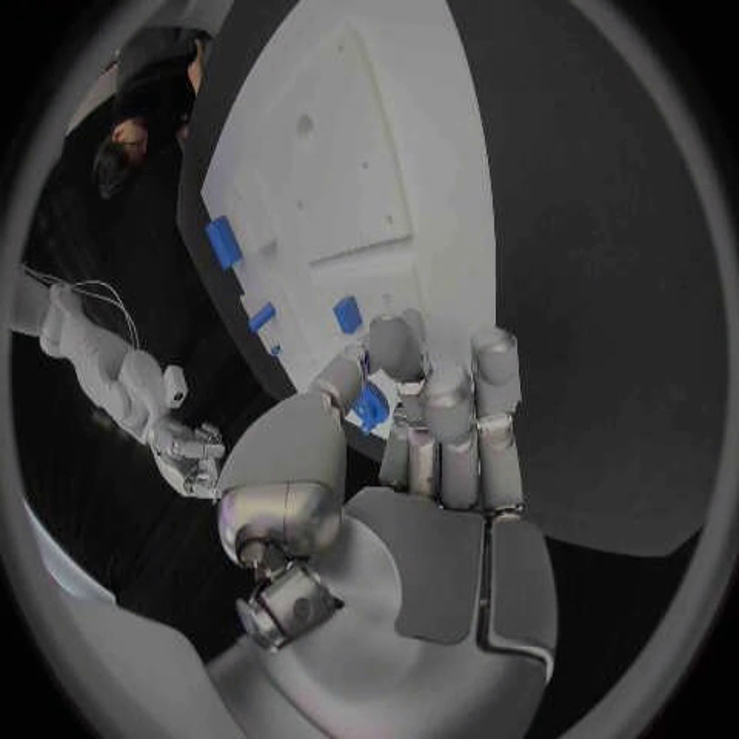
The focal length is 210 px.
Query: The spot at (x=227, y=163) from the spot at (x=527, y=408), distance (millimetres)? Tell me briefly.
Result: The distance separating the spot at (x=227, y=163) and the spot at (x=527, y=408) is roughly 370 mm.
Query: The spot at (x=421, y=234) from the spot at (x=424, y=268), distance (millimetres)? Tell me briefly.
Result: The distance separating the spot at (x=421, y=234) and the spot at (x=424, y=268) is roughly 19 mm.
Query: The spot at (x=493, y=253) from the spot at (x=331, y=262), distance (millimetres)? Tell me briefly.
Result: The distance separating the spot at (x=493, y=253) and the spot at (x=331, y=262) is roughly 128 mm.
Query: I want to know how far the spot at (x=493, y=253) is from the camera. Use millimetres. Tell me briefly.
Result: The spot at (x=493, y=253) sits 100 mm from the camera.
